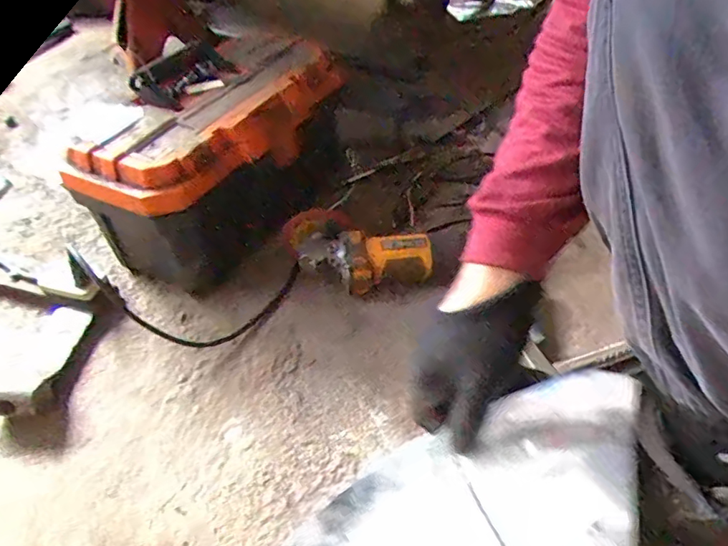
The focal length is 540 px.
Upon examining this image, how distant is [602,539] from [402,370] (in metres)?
0.288

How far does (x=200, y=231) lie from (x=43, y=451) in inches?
11.45

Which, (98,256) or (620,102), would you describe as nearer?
(620,102)

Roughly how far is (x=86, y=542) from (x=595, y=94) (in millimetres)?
550

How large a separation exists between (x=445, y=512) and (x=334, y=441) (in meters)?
0.191

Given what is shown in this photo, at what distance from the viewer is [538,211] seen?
37.2cm

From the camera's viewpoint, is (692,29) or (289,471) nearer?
(692,29)

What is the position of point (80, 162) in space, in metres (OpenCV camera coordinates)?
(-0.338, -0.132, 0.644)

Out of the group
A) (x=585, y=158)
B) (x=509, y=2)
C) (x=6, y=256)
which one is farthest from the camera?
(x=509, y=2)

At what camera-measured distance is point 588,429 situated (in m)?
0.388

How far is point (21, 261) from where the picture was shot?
0.786 m

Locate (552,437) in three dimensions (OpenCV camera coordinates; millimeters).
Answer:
(136, 119, 391)

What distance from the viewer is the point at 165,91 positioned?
707 millimetres

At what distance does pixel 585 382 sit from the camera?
40.3 centimetres

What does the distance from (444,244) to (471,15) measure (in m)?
1.010

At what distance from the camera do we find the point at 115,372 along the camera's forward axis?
0.642 m

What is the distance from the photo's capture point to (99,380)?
0.635 m

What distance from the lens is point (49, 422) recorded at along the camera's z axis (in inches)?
23.60

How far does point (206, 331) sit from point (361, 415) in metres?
0.238

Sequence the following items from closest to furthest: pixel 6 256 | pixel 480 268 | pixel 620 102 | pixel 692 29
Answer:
pixel 692 29, pixel 620 102, pixel 480 268, pixel 6 256

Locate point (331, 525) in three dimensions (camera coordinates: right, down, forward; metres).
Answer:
(-0.024, 0.187, 0.400)

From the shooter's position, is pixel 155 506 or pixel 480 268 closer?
pixel 480 268

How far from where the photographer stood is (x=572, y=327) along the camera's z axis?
65.6cm
